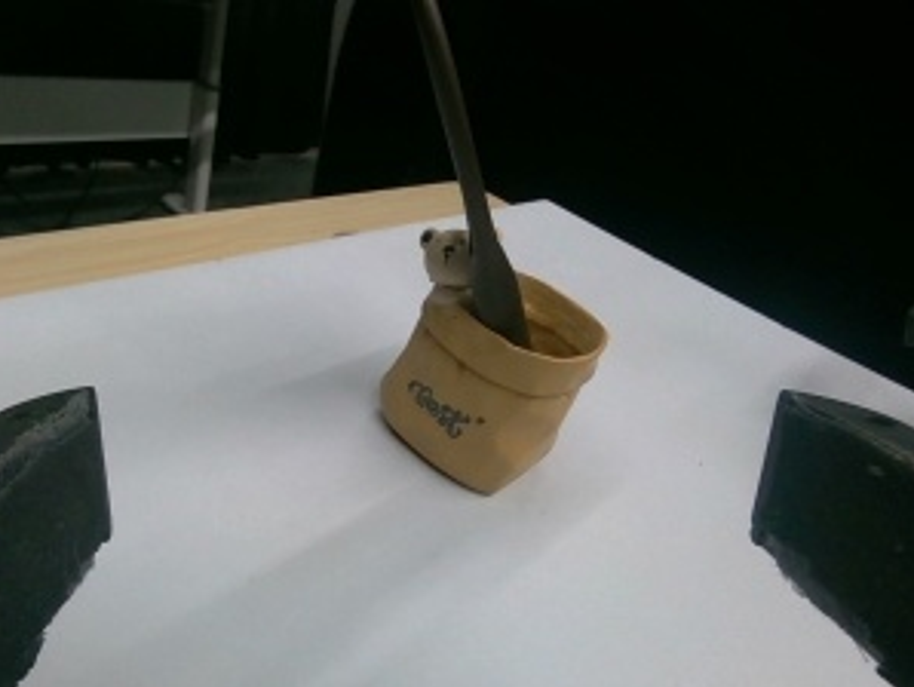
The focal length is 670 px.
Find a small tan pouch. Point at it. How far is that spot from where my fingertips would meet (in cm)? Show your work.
Where the fingertips would meet: at (427, 412), depth ~ 11.4 cm
Small tan pouch: at (476, 394), depth ~ 27.3 cm
Ahead = object depth - fingertip depth = 27.3 - 11.4 = 15.9 cm
Right of the fingertips ~ 3.4 cm
Down from the fingertips ~ 0.3 cm
Straight-line distance = sqrt(ahead**2 + right**2 + down**2) = sqrt(15.9**2 + 3.4**2 + 0.3**2) = 16.3 cm
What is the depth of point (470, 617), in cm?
24.4
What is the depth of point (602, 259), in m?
0.57
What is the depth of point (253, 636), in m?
0.22
